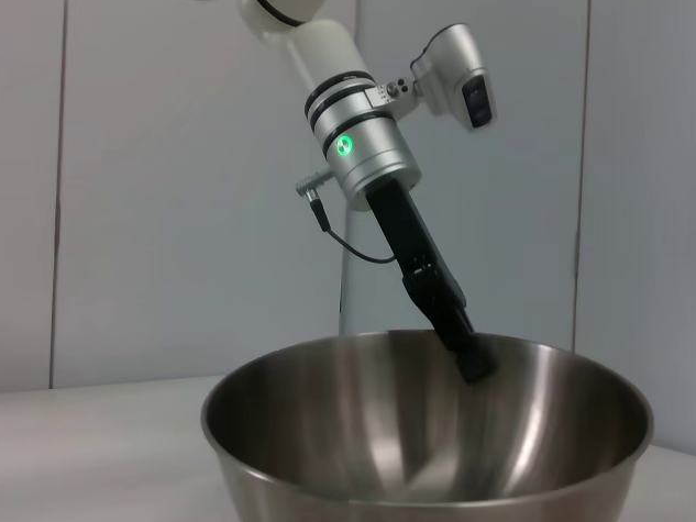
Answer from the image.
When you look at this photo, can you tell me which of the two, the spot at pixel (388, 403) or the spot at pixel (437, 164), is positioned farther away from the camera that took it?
The spot at pixel (437, 164).
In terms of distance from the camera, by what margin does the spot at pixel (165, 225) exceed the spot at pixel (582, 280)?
4.8 inches.
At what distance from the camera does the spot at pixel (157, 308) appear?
32.8 inches.
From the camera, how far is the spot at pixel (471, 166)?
32.3 inches.
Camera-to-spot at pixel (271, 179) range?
35.6 inches.
